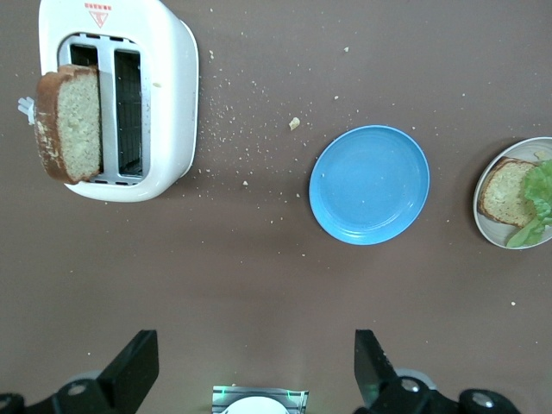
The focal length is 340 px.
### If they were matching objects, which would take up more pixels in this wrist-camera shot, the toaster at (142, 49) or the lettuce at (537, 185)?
The toaster.

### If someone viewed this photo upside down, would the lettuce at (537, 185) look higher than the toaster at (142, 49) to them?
Yes.

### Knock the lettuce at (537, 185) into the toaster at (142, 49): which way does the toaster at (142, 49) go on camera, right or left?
Left.

